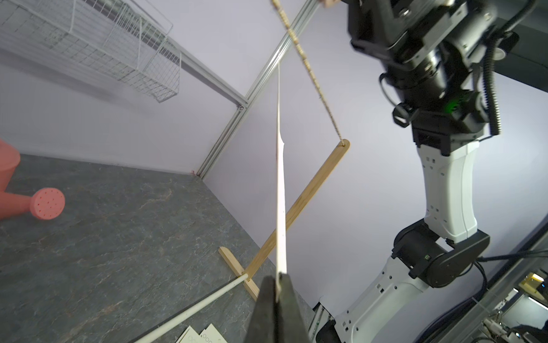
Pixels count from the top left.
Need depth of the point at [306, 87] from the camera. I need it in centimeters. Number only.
85.8
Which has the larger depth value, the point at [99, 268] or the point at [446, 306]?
point at [446, 306]
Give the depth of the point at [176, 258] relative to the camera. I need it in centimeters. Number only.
51.1
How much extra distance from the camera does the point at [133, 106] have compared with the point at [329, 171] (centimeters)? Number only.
8.7
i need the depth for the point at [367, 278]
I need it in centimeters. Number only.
71.9
